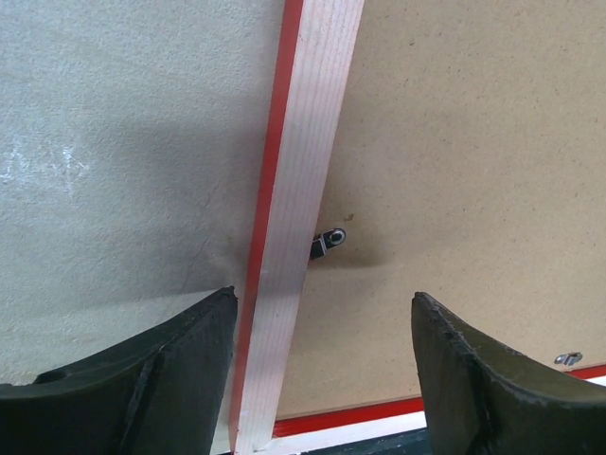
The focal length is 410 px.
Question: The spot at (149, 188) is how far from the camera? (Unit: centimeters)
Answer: 13.3 centimeters from the camera.

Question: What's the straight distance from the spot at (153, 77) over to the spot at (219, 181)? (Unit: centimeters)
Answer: Close to 3.6 centimeters.

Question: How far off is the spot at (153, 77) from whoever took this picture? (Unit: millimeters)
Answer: I'd estimate 118 millimeters.

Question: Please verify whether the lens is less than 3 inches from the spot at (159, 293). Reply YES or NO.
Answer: NO

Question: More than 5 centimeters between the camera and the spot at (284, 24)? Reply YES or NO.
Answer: YES

